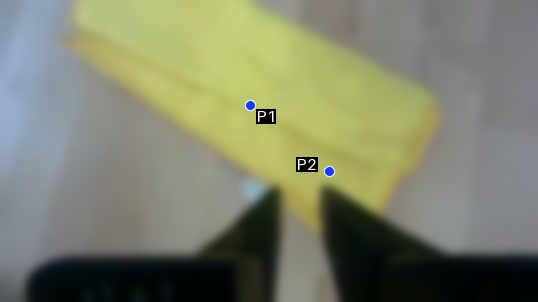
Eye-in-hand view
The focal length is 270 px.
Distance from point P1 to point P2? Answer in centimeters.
8.1 cm
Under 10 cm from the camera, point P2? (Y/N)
N
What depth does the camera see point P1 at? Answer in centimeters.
21.7 cm
